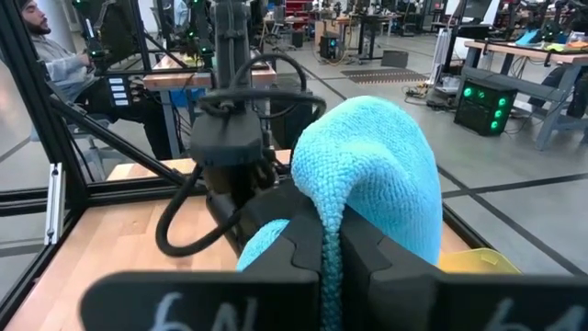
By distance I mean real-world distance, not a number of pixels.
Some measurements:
How far is it from the spot at pixel <559, 194> over to the spot at pixel <115, 46>?
3.11m
Check which of the spot at pixel <179, 91> and the spot at pixel <353, 310> is farther from the camera.
the spot at pixel <179, 91>
Of the two, the spot at pixel <115, 46> and the spot at pixel <559, 194>, which one is farther back?
the spot at pixel <559, 194>
Distance from the spot at pixel <207, 78> to the spot at pixel <444, 88>?
3.17m
Say whether the spot at pixel <447, 237> sits closer to the lens than the spot at pixel <444, 88> does.
yes
Is the spot at pixel <207, 78> at less than 1m from the camera?
no
Straight-line distance, the spot at pixel <353, 310> to the spot at pixel <447, 237>?
0.55m
